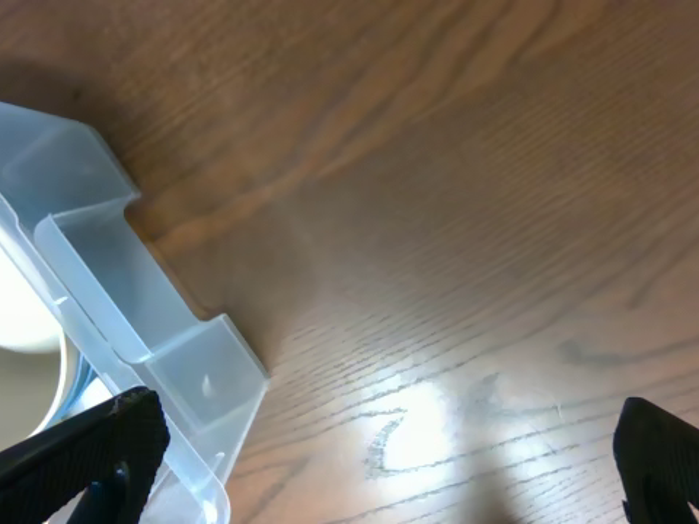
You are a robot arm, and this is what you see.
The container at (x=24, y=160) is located 27.1 centimetres from the end effector's fingertips.
